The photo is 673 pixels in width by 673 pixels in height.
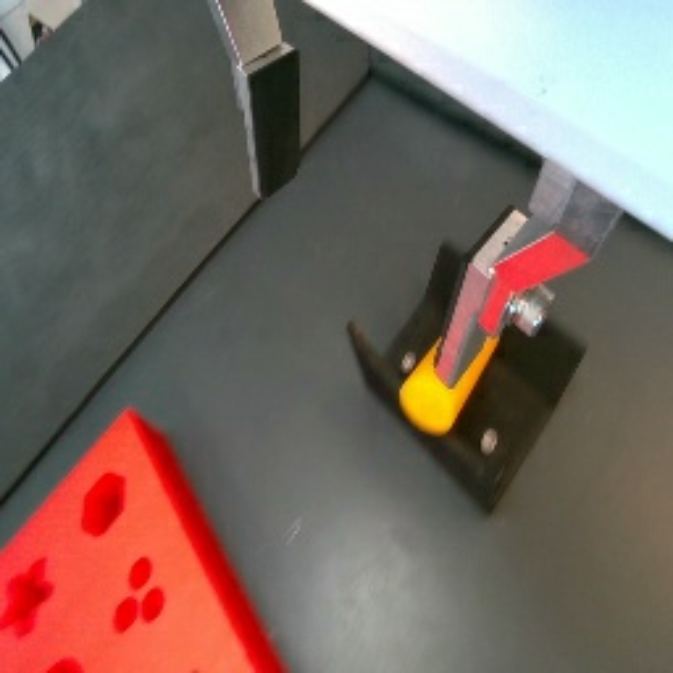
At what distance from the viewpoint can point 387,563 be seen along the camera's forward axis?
0.959 ft

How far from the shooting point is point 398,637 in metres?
0.274

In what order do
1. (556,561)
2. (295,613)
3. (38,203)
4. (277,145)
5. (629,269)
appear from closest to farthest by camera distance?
(277,145)
(556,561)
(295,613)
(629,269)
(38,203)

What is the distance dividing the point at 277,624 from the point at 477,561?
14.5 centimetres

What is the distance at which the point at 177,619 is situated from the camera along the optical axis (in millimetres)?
265

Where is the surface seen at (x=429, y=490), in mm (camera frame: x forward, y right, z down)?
(304, 75, 84)

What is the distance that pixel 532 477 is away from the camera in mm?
288

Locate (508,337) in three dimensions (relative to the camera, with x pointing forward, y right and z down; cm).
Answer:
(30.8, 13.5, -0.1)

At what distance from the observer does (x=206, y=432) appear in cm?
37.1

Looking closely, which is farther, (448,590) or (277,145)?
(448,590)

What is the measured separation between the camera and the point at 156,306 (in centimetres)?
43.0

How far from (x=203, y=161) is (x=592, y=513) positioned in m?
0.414

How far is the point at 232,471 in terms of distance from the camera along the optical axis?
35.0 cm

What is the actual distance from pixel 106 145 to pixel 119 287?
0.343 feet

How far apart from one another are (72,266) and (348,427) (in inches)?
11.63

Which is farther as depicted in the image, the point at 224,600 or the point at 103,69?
the point at 103,69

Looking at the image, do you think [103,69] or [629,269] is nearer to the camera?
[629,269]

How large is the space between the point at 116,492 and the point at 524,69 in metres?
0.364

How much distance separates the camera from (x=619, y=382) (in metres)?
0.296

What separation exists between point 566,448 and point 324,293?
0.221 m

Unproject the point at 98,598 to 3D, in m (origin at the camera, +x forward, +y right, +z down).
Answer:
(0.285, -0.161, 0.136)

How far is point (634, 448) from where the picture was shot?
278mm

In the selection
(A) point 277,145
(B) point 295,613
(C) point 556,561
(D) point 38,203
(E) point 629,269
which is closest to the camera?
(A) point 277,145
